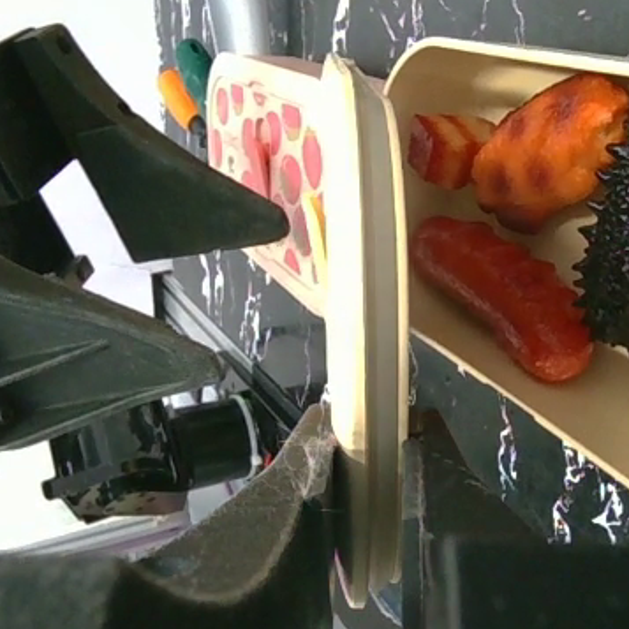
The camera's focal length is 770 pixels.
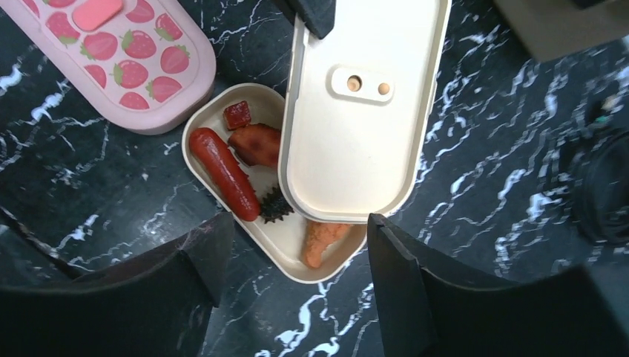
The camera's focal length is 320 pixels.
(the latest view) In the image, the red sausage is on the left.
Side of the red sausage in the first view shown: right.
